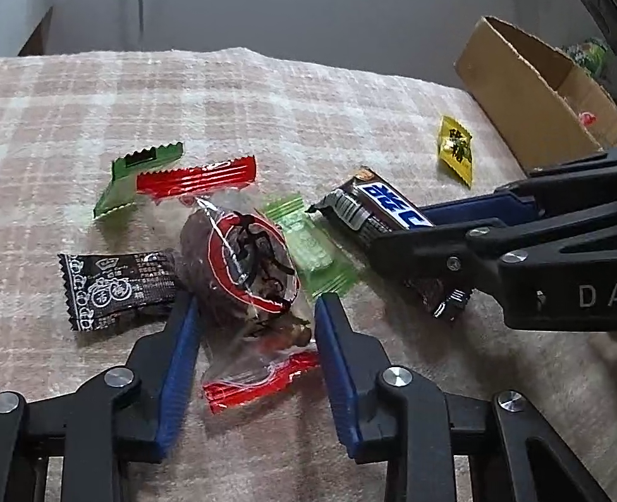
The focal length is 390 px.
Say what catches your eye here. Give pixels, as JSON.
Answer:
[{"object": "clear-wrapped snack", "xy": [244, 267]}]

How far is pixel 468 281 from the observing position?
0.119 m

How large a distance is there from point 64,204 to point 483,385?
0.184 meters

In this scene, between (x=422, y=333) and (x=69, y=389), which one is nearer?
(x=69, y=389)

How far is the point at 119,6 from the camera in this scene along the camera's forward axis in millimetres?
466

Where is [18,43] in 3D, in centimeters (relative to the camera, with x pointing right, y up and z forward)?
(-36.1, 25.4, 33.5)

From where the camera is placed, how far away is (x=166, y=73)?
0.186m

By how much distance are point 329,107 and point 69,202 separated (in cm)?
15.0

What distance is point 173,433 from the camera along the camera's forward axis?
0.246 ft

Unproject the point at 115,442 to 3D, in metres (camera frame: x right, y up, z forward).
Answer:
(-0.035, -0.037, 0.061)

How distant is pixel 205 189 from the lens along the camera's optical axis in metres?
0.126

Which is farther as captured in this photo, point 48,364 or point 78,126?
point 78,126

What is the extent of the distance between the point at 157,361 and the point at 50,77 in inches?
6.80

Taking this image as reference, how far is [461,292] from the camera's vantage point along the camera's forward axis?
0.480 feet

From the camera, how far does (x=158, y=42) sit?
1.776 feet

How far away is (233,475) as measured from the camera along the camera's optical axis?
101 mm

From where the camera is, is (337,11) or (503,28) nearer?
(503,28)

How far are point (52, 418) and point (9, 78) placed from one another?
0.188m
